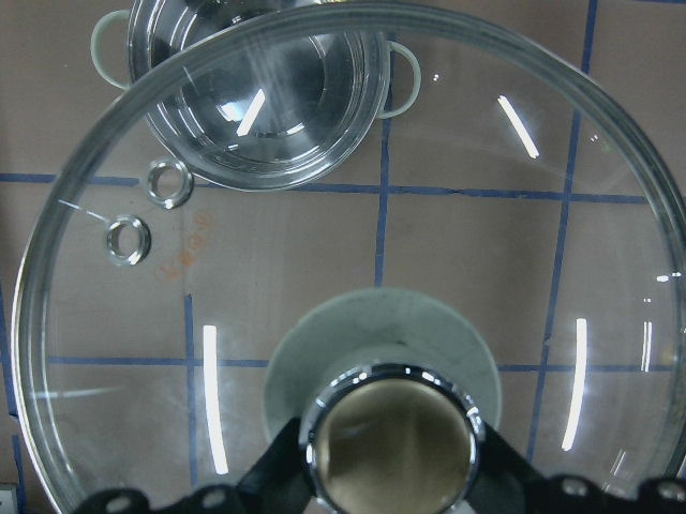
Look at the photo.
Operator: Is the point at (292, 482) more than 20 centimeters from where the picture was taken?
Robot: no
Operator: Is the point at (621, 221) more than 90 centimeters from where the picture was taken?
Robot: no
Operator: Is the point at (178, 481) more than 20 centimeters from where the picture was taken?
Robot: yes
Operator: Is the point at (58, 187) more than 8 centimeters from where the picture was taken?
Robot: yes
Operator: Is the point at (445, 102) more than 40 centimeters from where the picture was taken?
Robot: yes
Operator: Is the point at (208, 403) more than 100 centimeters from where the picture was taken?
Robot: no
